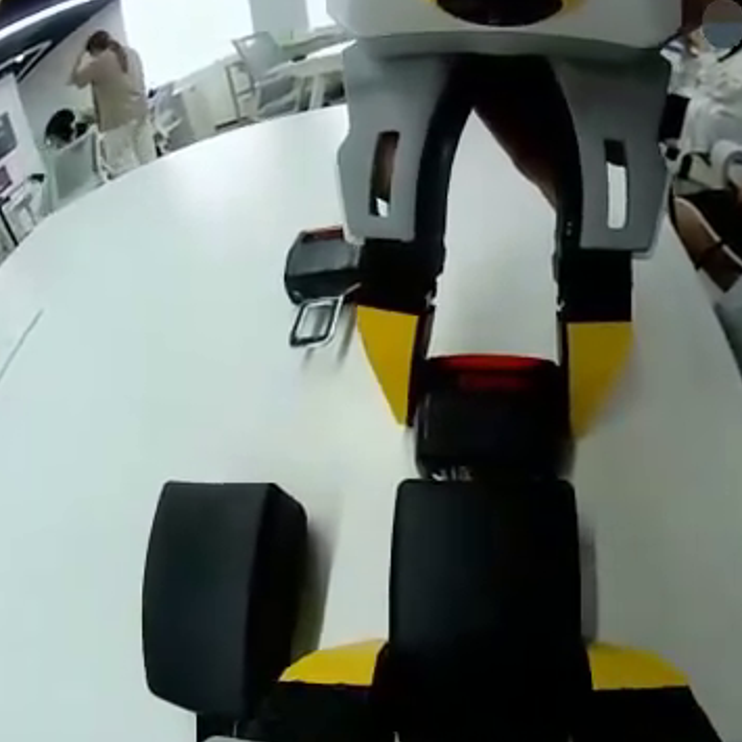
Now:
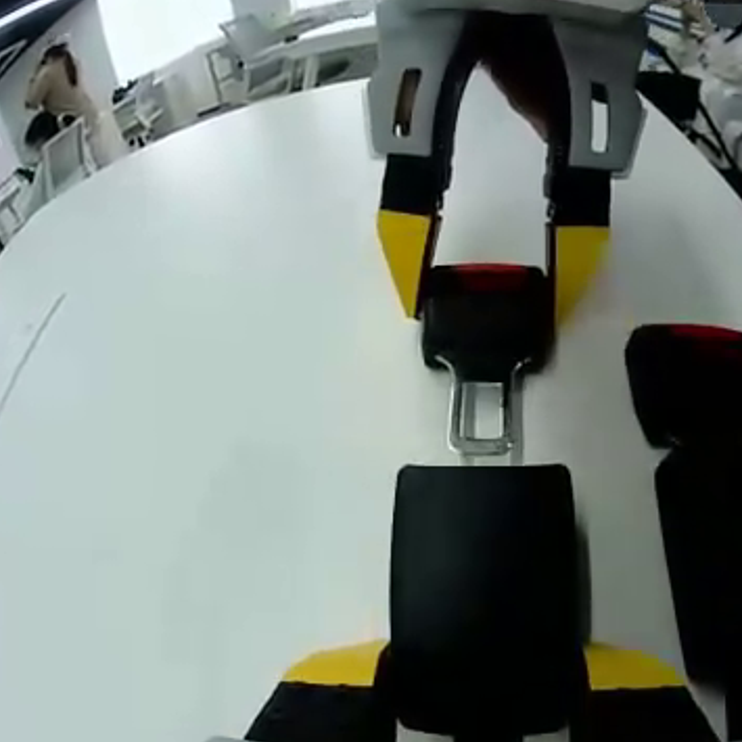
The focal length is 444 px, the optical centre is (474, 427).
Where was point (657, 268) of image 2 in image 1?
[515, 290]
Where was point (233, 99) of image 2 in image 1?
[249, 114]
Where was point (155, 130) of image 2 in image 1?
[173, 141]
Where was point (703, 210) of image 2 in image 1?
hidden
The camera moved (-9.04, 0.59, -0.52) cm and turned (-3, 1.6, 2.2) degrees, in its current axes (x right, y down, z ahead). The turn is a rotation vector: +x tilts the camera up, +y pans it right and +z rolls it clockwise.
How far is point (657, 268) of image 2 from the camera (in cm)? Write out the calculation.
Match in image 1: (515, 290)
Lens distortion: too large to triangulate
Depth by eye ~ 22.2 cm
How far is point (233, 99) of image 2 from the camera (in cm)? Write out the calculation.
Match in image 1: (249, 114)
Lens distortion: too large to triangulate
Depth by eye ~ 263.0 cm
